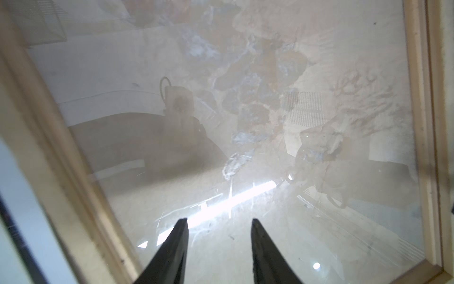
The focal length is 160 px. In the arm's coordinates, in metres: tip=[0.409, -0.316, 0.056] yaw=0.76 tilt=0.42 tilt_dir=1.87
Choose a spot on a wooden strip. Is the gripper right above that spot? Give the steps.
Wooden strip: pixel (33, 99)
Where the gripper would land: (207, 198)
Gap right in the picture ≈ -0.109 m
Gap up in the picture ≈ 0.072 m
Picture right, in the arm's axes = (cos(yaw), sin(yaw)) = (cos(0.76), sin(0.76)) = (0.725, 0.689)
Picture up, in the arm's axes = (-sin(yaw), cos(yaw)) = (-0.689, 0.725)
Move = gap right × picture right + gap up × picture up = -0.109 × (0.725, 0.689) + 0.072 × (-0.689, 0.725) = (-0.129, -0.023) m
Goal = tip + move = (0.409, -0.316) + (-0.129, -0.023) = (0.280, -0.339) m
Distance to move = √((-0.129)² + (-0.023)²) = 0.131 m
Lined up (within 0.02 m)? 0.131 ≥ 0.02, so no
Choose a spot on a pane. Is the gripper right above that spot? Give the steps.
Pane: pixel (275, 135)
Where the gripper would land: (207, 198)
Gap right in the picture ≈ 0.058 m
Gap up in the picture ≈ 0.048 m
Picture right, in the arm's axes = (cos(yaw), sin(yaw)) = (cos(0.76), sin(0.76)) = (0.725, 0.689)
Picture up, in the arm's axes = (-sin(yaw), cos(yaw)) = (-0.689, 0.725)
Move = gap right × picture right + gap up × picture up = 0.058 × (0.725, 0.689) + 0.048 × (-0.689, 0.725) = (0.009, 0.075) m
Goal = tip + move = (0.409, -0.316) + (0.009, 0.075) = (0.418, -0.241) m
Distance to move = √(0.009² + 0.075²) = 0.076 m
Lined up (within 0.02 m)? 0.076 ≥ 0.02, so no
